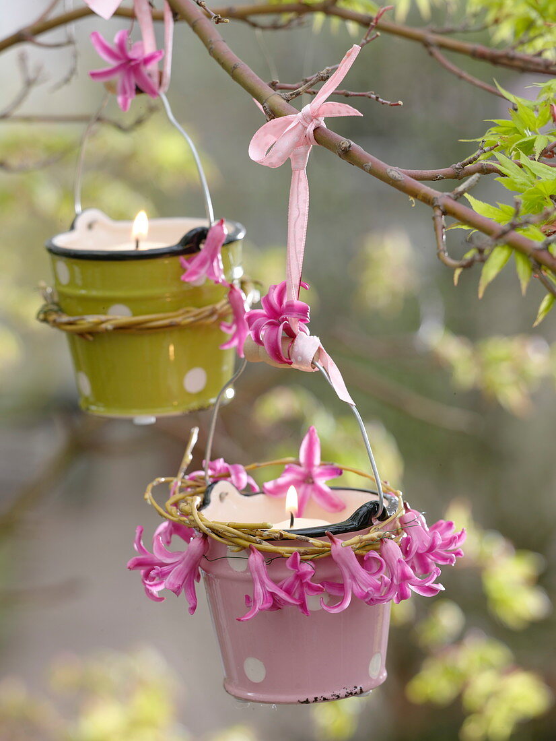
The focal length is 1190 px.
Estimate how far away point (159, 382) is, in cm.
59.1
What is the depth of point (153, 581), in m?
0.480
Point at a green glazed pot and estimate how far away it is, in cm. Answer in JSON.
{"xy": [137, 294], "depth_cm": 56.8}
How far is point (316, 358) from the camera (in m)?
0.456
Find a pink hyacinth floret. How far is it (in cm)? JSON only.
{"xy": [169, 567], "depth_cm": 47.7}
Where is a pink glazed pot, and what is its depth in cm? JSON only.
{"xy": [289, 632], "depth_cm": 47.3}
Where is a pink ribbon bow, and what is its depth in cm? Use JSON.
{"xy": [299, 150], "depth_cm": 45.2}
